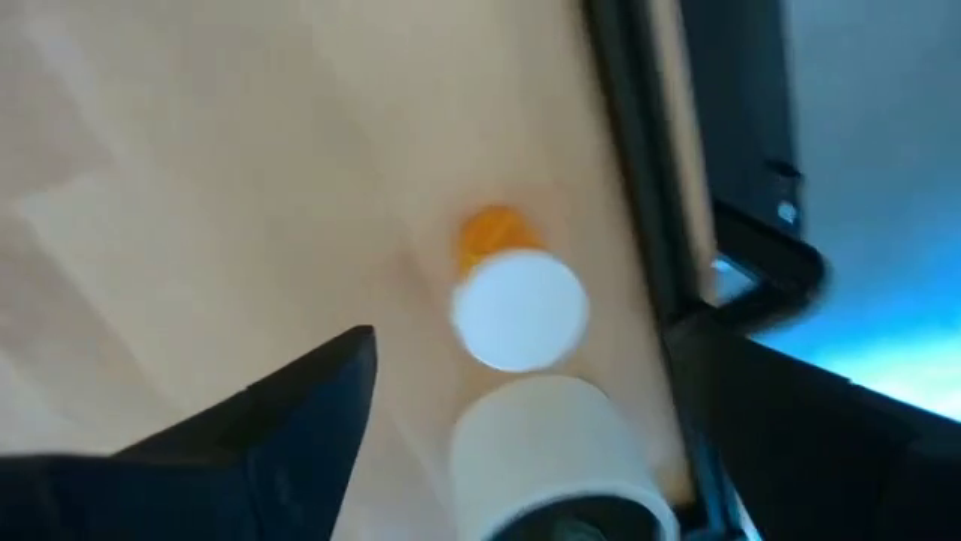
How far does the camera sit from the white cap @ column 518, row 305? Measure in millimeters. It's 165 mm away.
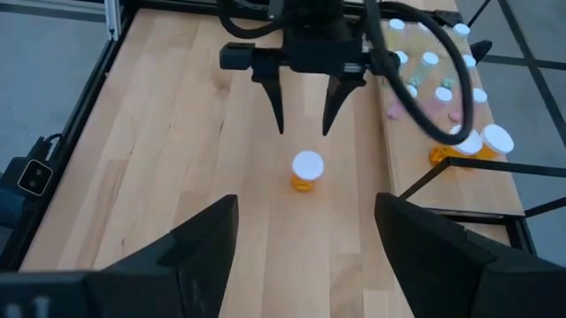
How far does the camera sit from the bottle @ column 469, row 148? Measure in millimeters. It's 390 mm away.
